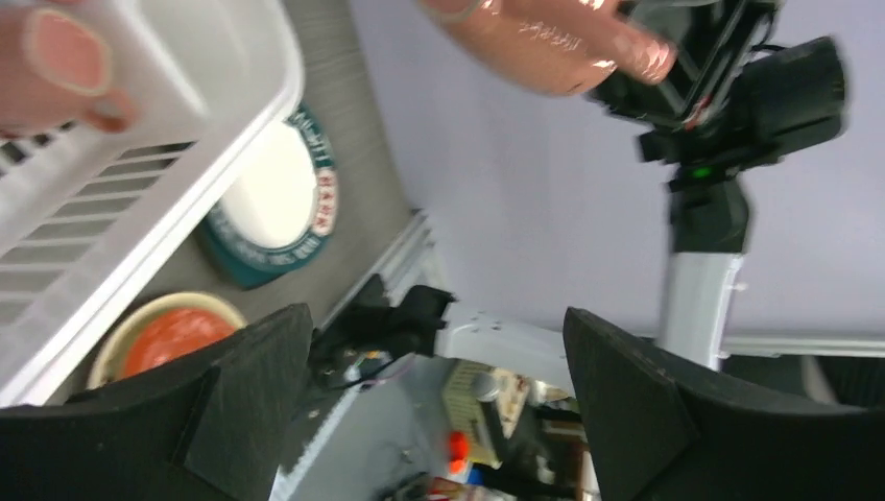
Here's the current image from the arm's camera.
Which way, and how far, should the hand shift sideways to be centered on the pink glazed ceramic mug at (56, 67)?
left: 20.7 cm

Teleop check — nudging the hand 30 cm forward, would it still be short of the pink glazed ceramic mug at (56, 67)?
no

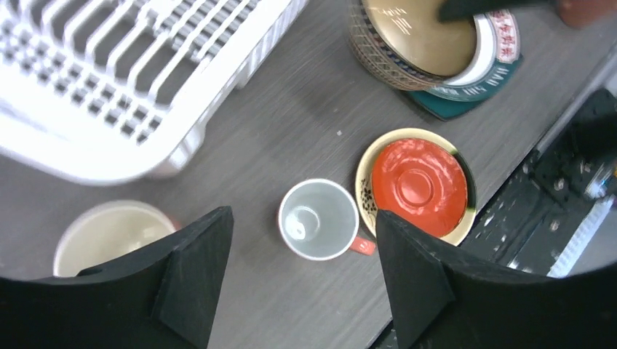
Which way, and how far, should the hand shift sideways to be centered on the dish rack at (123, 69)?
left: 19.6 cm

Teleop check — nudging the hand 4.8 cm forward, would it still be short of the mug at (318, 210)?
yes

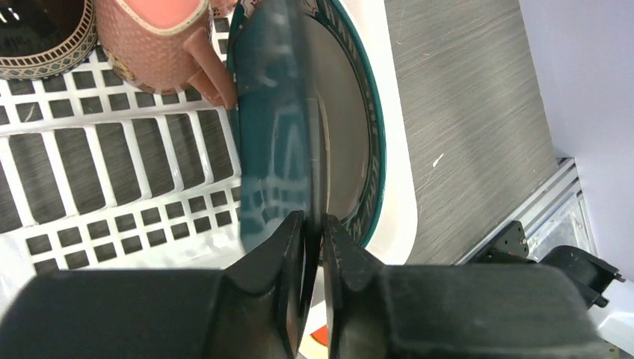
Which way, and how far, should the hand shift sideways to be centered on the mug at (164, 57)?
left: 10.0 cm

Teleop check — nudging the hand 8 cm forward, would it still be short of the mug at (164, 57)?
yes

